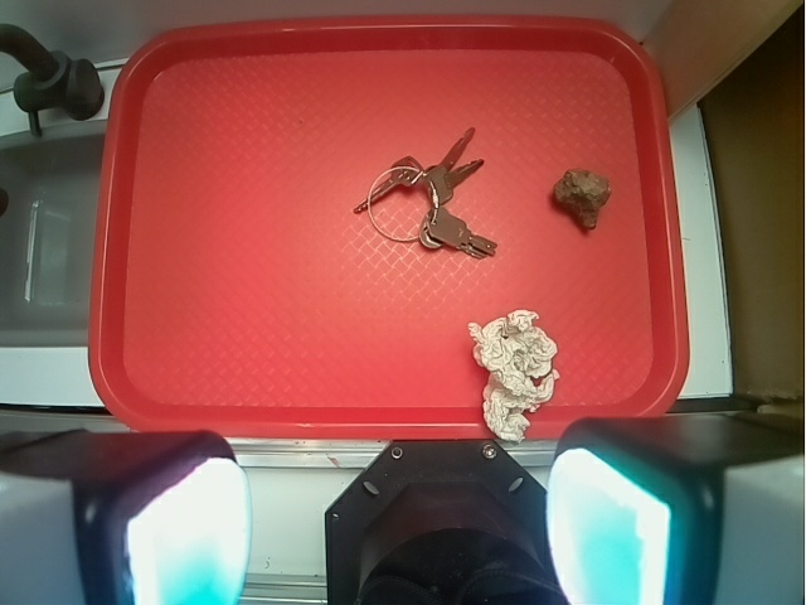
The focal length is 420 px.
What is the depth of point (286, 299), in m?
0.29
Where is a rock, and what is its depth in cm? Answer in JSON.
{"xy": [581, 193], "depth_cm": 27.9}
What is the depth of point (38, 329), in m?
0.32
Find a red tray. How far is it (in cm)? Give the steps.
Position in the image: (379, 421)
Edges: (97, 228), (678, 228)
Span in the image = 678 - 97 = 581 px
Actual span ~ 41.1 cm
Distance from the camera = focal length * actual span / span in the image = 420 * 41.1 / 581 = 29.7 cm
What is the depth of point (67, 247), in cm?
32.2
